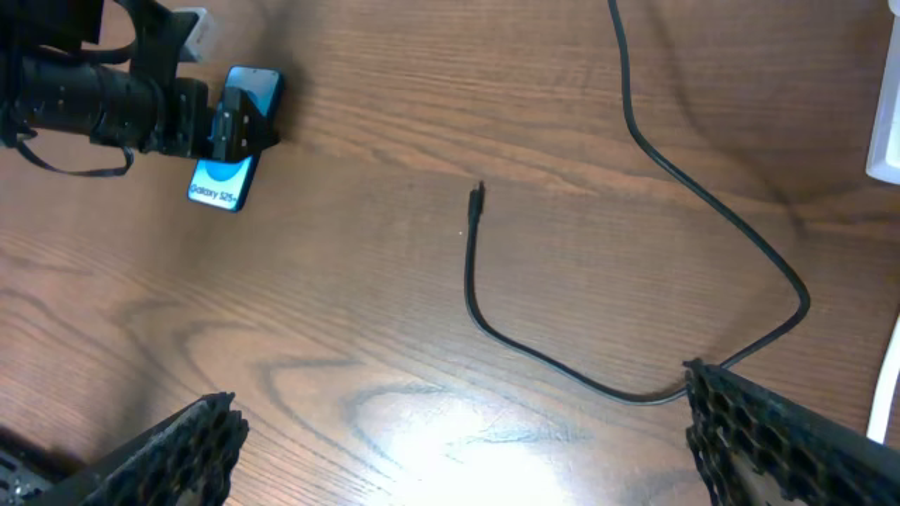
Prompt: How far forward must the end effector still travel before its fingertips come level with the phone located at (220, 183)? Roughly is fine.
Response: about 38 centimeters

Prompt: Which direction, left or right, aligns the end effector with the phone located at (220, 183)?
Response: left

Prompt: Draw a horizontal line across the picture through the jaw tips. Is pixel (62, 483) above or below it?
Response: below

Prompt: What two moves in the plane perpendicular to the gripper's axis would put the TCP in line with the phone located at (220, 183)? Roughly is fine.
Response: left 23 centimeters, down 6 centimeters

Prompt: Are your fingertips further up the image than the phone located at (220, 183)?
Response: no

